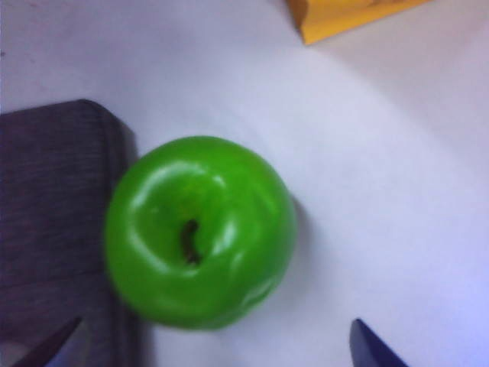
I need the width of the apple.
About 2.9 in, judging by the image.
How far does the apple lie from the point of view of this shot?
Maybe 4.9 in.
